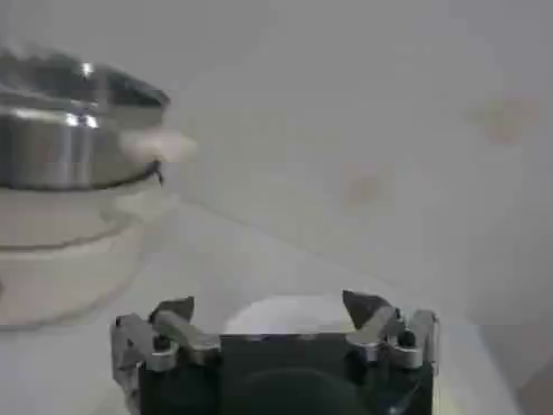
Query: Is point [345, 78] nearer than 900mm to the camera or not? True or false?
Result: true
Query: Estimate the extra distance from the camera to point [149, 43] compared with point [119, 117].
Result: It's 328mm deeper.
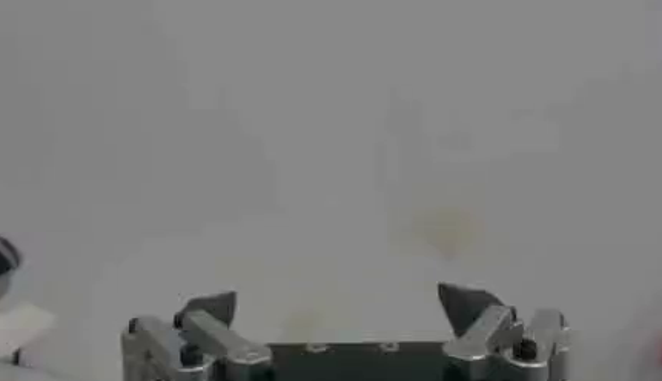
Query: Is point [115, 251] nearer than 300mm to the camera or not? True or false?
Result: false
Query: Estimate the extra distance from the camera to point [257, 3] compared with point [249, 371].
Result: It's 513mm deeper.
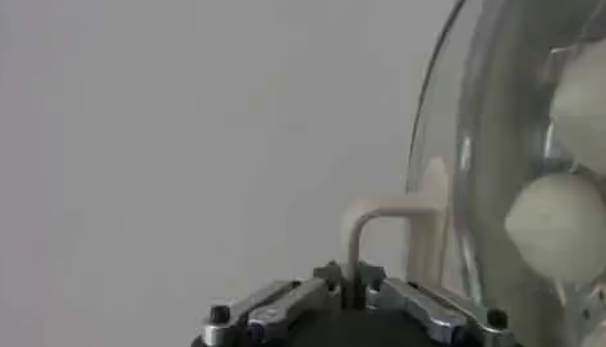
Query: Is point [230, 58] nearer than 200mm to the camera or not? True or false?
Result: false
